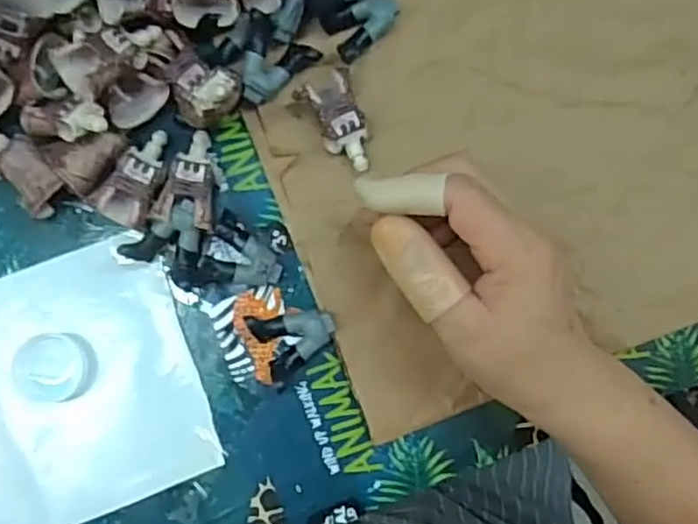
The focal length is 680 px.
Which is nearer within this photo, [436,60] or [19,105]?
[19,105]

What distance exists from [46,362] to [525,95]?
0.265 m

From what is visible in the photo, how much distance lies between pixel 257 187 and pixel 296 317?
6.8 centimetres

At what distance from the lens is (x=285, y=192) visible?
33.1 cm

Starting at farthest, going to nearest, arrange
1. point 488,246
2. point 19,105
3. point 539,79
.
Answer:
point 539,79 → point 19,105 → point 488,246

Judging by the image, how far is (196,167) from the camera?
0.318m

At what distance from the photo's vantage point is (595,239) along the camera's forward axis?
335 millimetres

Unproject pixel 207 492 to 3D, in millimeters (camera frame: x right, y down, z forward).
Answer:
(-67, 108, 316)

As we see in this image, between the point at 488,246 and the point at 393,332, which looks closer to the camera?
the point at 488,246

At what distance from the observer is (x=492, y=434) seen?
333 mm

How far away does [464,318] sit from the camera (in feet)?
0.921

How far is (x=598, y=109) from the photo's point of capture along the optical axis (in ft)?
1.118

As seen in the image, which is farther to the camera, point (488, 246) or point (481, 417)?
point (481, 417)

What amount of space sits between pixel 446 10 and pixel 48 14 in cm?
19.0

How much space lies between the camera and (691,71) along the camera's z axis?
1.134 feet

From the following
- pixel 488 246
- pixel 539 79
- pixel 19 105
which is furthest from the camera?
pixel 539 79

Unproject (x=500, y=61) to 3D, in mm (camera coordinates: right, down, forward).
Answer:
(76, -101, 344)

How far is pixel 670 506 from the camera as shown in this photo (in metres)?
0.298

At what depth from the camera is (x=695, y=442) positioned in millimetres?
305

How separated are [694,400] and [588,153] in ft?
2.382

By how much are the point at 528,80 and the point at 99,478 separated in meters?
0.285

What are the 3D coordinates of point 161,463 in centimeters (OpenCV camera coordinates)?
(-8.9, 9.5, 31.7)

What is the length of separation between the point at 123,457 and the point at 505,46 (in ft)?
0.903
